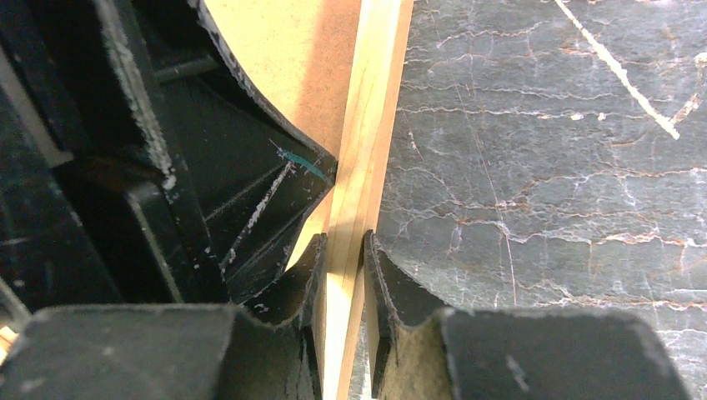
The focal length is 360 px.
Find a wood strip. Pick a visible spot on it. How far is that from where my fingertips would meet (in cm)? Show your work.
Where the fingertips would meet: pixel (347, 242), depth ≈ 15.0 cm
Wood strip: pixel (383, 22), depth ≈ 13.3 cm
Ahead = object depth - fingertip depth = 13.3 - 15.0 = -1.7 cm
Right of the fingertips ≈ 1.4 cm
Down from the fingertips ≈ -8.3 cm
Total distance = √(ahead² + right² + down²) = √((-1.7)² + 1.4² + (-8.3)²) = 8.6 cm
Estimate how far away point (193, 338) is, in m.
0.032
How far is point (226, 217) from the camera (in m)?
0.089
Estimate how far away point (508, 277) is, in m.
0.134
